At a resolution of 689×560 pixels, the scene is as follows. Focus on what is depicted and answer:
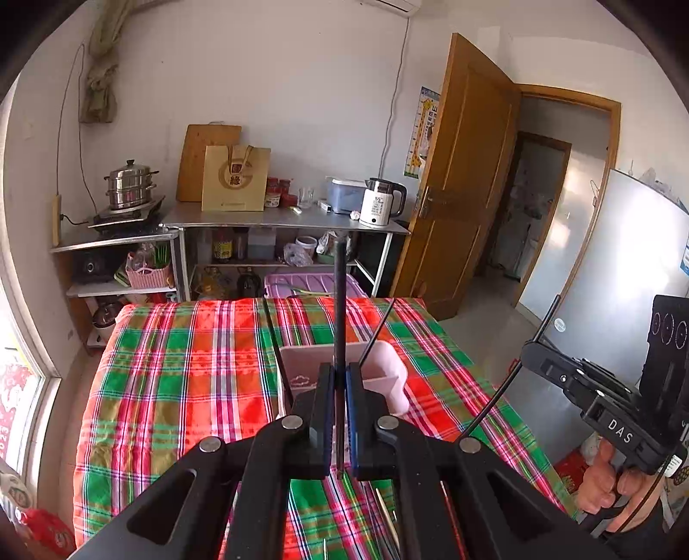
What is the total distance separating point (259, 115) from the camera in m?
1.144

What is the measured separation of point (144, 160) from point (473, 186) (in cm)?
195.5

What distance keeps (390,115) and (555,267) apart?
7.166 ft

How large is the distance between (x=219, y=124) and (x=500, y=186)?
1848 mm

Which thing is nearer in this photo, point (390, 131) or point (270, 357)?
point (270, 357)

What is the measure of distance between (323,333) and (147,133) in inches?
58.30

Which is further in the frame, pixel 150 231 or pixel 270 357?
pixel 150 231

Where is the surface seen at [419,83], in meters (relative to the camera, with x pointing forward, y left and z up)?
(1.258, -0.516, 1.448)

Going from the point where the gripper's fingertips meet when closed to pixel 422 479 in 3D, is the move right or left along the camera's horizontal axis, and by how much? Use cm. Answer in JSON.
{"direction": "right", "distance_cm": 2.1}

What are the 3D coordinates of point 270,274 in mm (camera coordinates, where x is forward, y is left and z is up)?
(1523, 419, 158)

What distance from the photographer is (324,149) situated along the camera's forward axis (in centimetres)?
137.8

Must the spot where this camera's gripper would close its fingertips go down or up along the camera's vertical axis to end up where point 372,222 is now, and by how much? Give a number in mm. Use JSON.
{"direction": "up", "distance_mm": 424}

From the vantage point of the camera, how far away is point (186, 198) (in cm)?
119.7

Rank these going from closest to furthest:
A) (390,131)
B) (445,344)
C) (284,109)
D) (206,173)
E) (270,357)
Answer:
(270,357) → (445,344) → (206,173) → (284,109) → (390,131)

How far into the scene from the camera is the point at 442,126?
1060mm

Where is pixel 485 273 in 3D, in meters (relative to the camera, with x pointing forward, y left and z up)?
(3.185, -1.949, 0.380)

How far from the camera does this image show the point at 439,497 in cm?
4.8

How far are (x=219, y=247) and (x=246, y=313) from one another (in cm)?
98.4

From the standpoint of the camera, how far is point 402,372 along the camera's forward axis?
316mm

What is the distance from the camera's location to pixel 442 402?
1.444ft

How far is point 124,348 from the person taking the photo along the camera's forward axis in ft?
1.239

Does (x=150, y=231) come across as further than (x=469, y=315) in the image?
No

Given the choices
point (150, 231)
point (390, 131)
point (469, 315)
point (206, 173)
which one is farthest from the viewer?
point (469, 315)

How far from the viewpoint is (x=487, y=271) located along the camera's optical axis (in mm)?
3189

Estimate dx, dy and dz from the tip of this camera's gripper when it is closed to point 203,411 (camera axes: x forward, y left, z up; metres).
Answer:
(0.207, 0.208, -0.131)

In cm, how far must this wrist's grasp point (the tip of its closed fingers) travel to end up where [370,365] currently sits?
23.4

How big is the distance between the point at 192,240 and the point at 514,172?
3.460 meters
